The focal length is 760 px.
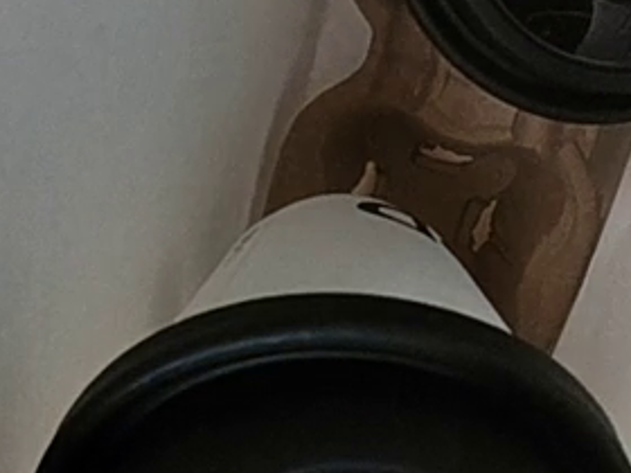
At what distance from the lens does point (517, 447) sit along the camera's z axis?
0.256ft

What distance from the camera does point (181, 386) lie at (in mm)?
82

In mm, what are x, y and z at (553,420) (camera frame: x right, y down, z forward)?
(27, 21, 82)

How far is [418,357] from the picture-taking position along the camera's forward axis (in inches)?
3.17

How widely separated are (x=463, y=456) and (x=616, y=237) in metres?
0.211

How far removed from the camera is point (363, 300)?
0.083 meters

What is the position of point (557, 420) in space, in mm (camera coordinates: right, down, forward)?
(27, 21, 82)

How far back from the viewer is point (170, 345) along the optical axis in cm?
8.2

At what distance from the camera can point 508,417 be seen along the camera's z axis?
3.19 inches

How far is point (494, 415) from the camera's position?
8.0 centimetres

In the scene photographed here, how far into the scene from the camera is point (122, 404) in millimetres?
82

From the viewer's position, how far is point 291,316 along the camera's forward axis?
81mm

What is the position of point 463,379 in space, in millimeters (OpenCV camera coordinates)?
(16, 16, 81)
